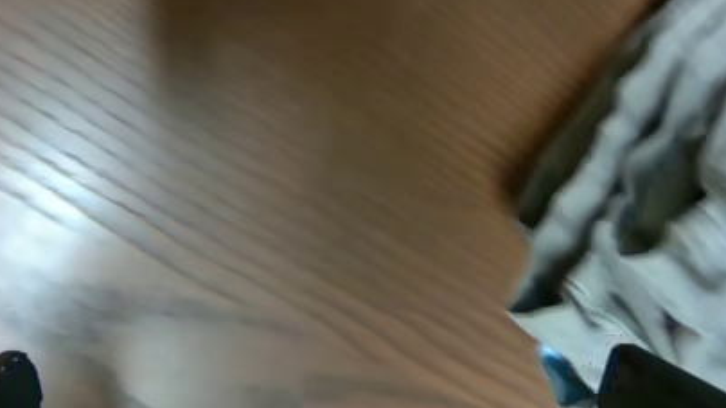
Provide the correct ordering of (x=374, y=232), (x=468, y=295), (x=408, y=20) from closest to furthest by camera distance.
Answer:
1. (x=408, y=20)
2. (x=374, y=232)
3. (x=468, y=295)

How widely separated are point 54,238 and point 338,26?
12.3 centimetres

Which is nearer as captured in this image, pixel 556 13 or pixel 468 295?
pixel 556 13

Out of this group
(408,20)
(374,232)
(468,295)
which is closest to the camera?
(408,20)

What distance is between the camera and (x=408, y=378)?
0.256m

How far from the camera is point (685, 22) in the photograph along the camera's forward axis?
22.9 cm

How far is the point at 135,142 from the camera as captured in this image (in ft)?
0.624

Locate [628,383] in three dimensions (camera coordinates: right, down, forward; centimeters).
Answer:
(3.5, 2.4, 8.3)

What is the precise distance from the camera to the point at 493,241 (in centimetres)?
24.2

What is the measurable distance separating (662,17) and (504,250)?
0.107 meters

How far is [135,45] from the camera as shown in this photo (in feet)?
0.588

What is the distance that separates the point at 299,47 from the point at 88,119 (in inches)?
2.91

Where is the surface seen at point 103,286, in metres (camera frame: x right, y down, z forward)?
(-0.094, 0.030, 0.205)

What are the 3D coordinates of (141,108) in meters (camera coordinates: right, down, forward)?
(-0.074, -0.032, 0.187)

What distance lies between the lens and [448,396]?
0.870ft

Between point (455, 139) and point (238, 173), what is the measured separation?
82 mm

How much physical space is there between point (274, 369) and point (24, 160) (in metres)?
0.123

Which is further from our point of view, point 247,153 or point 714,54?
point 714,54

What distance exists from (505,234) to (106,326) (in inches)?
6.26

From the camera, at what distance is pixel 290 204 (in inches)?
8.39

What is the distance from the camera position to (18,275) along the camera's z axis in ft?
0.641

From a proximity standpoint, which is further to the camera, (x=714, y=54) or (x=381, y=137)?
(x=714, y=54)

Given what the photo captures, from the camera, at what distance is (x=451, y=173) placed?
0.226m
